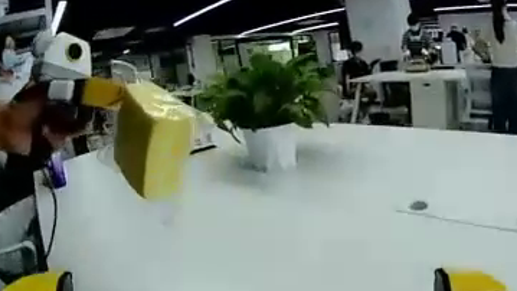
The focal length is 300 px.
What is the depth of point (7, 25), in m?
1.546
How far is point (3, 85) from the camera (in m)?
1.385
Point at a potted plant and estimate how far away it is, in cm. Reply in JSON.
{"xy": [270, 97], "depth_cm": 77.6}
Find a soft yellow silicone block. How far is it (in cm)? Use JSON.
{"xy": [154, 121], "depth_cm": 22.5}
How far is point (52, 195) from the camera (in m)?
0.911
